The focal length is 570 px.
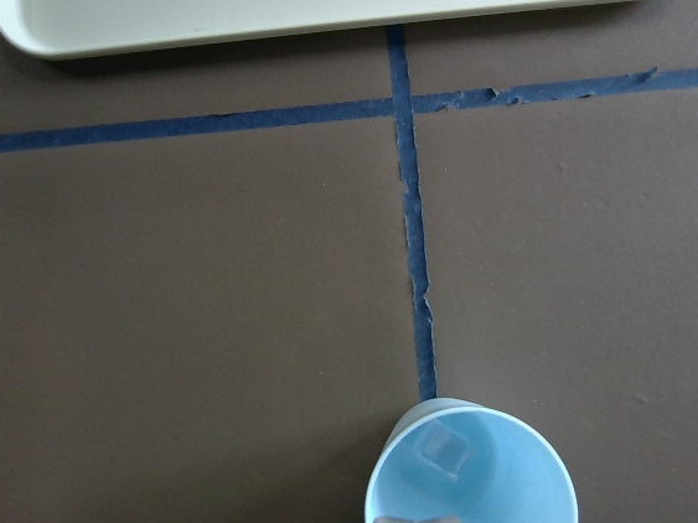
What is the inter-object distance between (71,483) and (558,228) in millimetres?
285

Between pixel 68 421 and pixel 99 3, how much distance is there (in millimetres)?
226

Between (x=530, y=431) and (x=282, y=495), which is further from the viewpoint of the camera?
(x=282, y=495)

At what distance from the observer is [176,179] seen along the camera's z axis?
309 mm

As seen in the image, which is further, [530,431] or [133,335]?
[133,335]

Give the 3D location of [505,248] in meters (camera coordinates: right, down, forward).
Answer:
(0.081, -0.007, 0.296)

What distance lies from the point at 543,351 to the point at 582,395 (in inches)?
1.15

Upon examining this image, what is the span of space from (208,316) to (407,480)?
5.13 inches

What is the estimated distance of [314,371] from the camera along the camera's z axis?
0.30m

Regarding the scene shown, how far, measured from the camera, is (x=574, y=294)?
292 mm

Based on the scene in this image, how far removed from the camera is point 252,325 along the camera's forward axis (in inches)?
11.86

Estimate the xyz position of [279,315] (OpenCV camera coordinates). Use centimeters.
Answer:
(-3.6, 2.8, 30.1)

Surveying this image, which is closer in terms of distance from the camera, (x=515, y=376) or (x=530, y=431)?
(x=530, y=431)

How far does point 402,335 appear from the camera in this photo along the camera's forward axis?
0.30 metres

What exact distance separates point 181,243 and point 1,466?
149mm

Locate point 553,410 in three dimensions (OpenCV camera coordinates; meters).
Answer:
(0.104, 0.076, 0.289)

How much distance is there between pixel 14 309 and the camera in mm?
309

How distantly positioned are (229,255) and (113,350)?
7.8 cm

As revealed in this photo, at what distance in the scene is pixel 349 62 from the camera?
30.7 cm

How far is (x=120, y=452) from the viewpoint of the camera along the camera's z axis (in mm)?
301

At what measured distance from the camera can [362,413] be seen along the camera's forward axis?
0.29 metres
